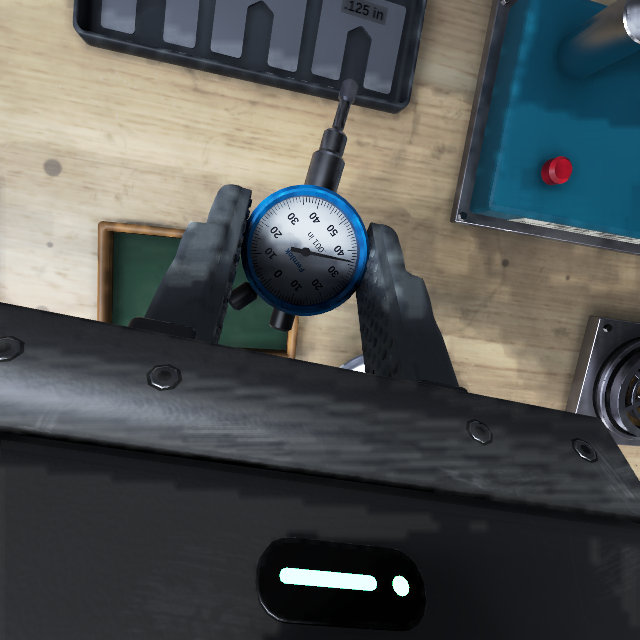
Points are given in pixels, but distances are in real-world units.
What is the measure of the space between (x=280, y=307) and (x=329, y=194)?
0.039 m

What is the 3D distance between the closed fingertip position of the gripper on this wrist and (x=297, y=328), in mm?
231

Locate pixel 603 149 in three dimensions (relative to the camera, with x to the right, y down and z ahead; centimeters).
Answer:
(25.0, -15.0, 36.5)

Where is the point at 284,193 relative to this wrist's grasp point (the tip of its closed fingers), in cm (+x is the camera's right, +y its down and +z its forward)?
(-0.6, -0.7, -2.1)

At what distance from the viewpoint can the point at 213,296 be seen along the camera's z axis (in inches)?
3.70

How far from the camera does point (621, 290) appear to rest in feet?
1.480

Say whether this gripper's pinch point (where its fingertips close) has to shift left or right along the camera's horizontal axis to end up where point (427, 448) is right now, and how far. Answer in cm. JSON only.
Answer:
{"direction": "right", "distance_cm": 2.1}

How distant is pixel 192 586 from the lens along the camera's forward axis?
0.134 ft

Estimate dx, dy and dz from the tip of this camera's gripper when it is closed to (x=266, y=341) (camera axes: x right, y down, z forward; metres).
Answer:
(-0.045, 0.053, 0.239)

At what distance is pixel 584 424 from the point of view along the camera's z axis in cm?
7.7

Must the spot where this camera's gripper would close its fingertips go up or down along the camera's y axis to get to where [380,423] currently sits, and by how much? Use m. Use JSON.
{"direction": "down", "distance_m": 0.048}

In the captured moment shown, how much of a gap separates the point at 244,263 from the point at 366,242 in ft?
0.131

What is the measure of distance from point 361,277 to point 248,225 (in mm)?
40

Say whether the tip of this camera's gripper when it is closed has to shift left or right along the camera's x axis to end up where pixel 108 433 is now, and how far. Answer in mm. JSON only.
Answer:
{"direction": "left", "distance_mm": 21}

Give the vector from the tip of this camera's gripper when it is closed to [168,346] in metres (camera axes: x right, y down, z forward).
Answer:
(-0.018, 0.036, -0.086)

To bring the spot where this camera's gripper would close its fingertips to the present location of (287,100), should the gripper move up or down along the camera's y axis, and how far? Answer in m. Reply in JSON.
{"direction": "up", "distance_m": 0.160}

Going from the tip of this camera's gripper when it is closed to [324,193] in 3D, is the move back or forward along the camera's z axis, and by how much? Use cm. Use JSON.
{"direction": "back", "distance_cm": 1.9}

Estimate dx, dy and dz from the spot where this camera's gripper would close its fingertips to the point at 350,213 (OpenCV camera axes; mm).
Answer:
(15, -2, -16)

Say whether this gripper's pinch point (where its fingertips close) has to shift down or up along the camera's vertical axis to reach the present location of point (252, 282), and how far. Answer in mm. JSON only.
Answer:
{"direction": "down", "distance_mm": 20}

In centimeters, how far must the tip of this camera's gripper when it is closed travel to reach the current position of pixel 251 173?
24.7
